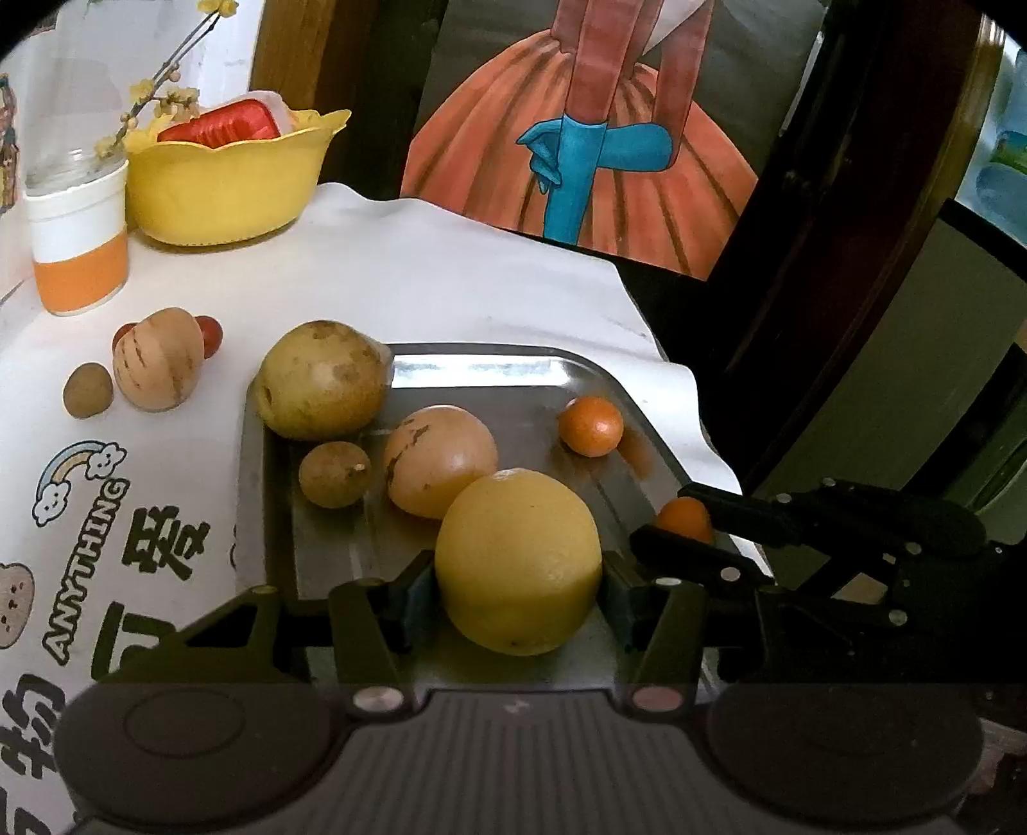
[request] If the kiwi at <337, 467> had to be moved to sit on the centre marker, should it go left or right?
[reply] right
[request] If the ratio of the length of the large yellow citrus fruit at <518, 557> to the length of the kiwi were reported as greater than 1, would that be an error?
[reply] no
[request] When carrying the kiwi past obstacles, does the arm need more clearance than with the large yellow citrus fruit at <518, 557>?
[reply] no
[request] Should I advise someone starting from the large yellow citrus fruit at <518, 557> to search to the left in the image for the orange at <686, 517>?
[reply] no
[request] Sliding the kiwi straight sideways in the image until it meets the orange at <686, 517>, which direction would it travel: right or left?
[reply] right
